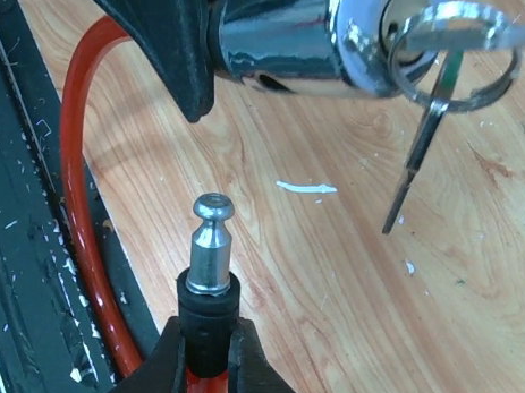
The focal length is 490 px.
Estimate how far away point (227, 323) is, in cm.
12.3
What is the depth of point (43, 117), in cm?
32.0
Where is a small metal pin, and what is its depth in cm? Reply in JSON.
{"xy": [209, 274], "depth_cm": 11.6}
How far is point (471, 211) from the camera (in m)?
0.258
